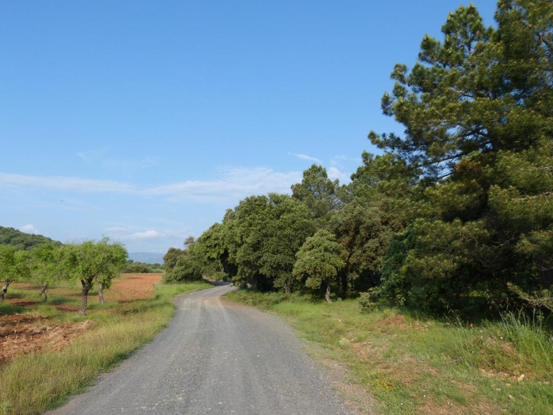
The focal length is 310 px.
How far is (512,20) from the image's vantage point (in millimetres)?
9078

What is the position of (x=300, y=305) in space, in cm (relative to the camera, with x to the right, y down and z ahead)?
(185, 749, 2381)

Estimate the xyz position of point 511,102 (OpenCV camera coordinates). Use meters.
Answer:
(6.77, -3.04, 8.98)

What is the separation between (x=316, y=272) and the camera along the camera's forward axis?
23.5 metres

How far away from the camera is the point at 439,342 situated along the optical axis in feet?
30.1

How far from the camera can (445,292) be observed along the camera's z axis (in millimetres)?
12586

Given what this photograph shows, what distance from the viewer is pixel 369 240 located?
79.6ft

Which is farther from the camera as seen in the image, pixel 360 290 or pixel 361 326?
pixel 360 290

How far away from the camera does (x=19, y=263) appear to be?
28.7 metres

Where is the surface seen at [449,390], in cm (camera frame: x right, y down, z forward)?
(346, 366, 622)

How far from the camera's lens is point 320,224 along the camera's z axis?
3394 centimetres

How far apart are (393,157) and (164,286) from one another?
4458 centimetres

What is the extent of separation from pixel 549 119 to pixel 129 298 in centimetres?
3944

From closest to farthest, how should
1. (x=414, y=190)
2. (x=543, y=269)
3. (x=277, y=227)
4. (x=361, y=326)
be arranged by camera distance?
(x=543, y=269) < (x=414, y=190) < (x=361, y=326) < (x=277, y=227)

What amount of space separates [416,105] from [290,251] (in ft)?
65.6

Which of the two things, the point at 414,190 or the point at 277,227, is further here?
the point at 277,227

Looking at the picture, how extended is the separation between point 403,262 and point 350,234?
39.7ft

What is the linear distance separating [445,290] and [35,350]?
52.6ft

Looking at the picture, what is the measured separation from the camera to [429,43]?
12.4 meters

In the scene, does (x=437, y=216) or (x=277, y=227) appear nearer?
(x=437, y=216)

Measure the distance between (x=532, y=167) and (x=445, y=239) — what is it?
2.99 m

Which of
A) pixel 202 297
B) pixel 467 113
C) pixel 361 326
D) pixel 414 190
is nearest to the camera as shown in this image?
pixel 467 113

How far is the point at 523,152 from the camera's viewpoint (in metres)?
8.09
